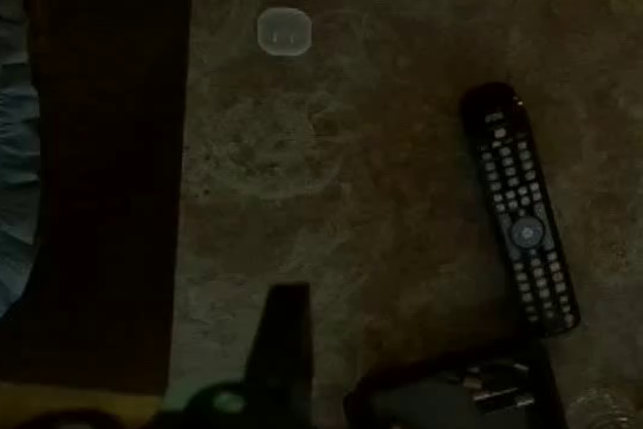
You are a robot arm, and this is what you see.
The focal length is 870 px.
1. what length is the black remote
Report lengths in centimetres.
20.5
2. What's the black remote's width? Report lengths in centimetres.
4.5
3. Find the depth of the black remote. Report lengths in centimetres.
64.1
